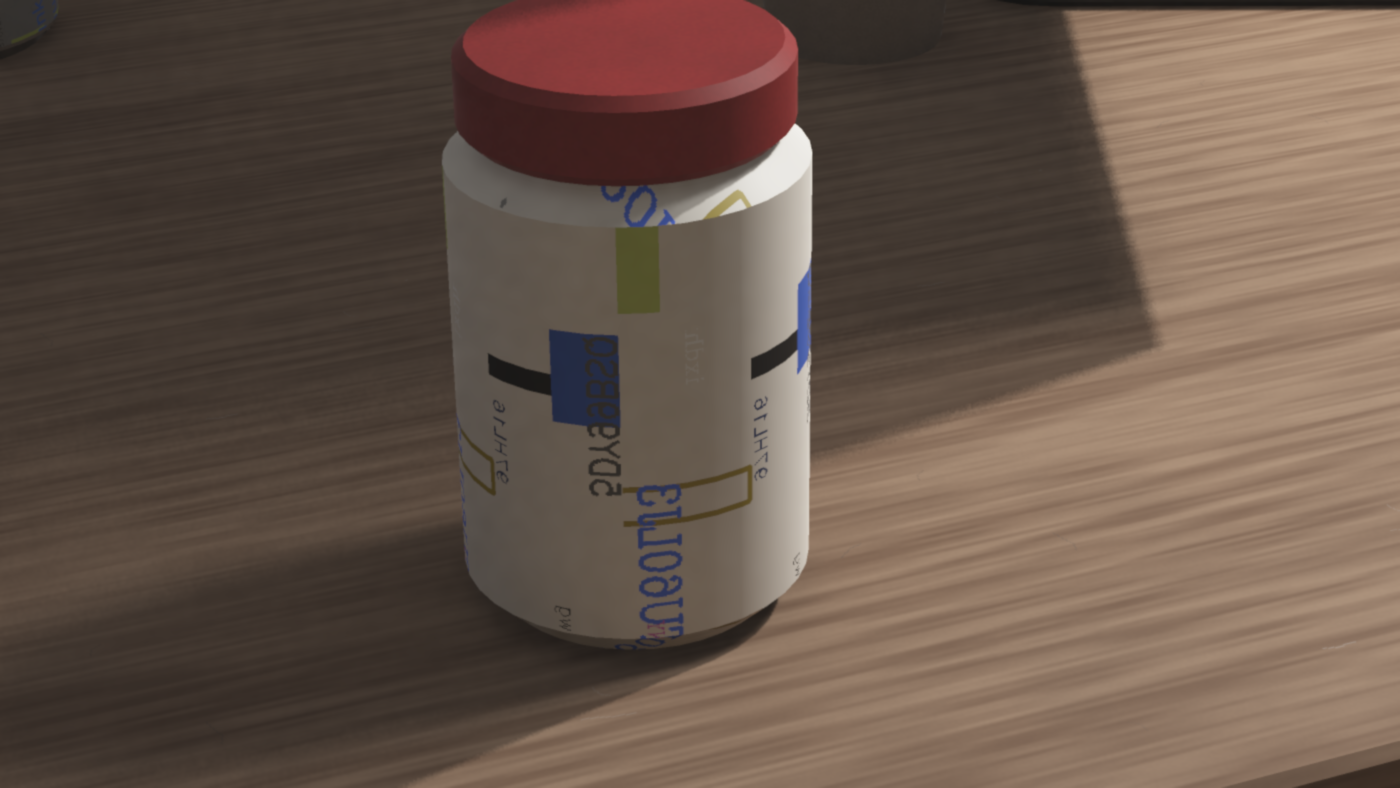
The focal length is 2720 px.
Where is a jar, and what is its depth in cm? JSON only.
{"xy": [630, 314], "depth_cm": 42.8}
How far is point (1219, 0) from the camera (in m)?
0.746
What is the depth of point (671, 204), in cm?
42.3
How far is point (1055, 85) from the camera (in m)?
0.696
